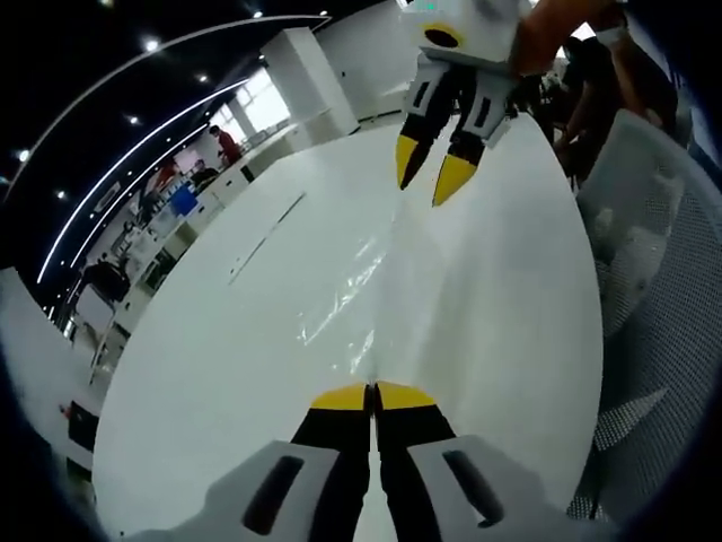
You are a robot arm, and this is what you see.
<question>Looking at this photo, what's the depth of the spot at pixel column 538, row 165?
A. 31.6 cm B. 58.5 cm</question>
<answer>A</answer>
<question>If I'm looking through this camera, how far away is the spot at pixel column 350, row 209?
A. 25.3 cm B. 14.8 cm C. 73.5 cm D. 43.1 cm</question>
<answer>D</answer>
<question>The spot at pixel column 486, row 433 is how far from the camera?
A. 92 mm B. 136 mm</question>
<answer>B</answer>
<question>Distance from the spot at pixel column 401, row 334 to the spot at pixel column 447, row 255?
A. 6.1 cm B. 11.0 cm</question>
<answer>B</answer>
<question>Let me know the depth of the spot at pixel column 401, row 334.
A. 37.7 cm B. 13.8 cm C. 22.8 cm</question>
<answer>C</answer>
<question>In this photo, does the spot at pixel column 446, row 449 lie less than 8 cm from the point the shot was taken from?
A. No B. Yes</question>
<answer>B</answer>
